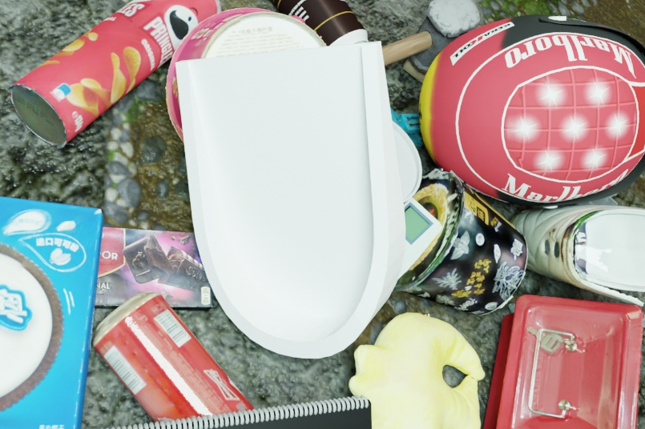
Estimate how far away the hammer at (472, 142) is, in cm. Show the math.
Opposite edges: (426, 71), (622, 189)
Actual span across the line of sight ≈ 29.1 cm
Apparent span = √((622 − 426)² + (189 − 71)²) = 229 px
Focal length ≈ 740 px
Depth = focal length × actual span / apparent span = 740 × 29.1 / 229 = 94.0 cm
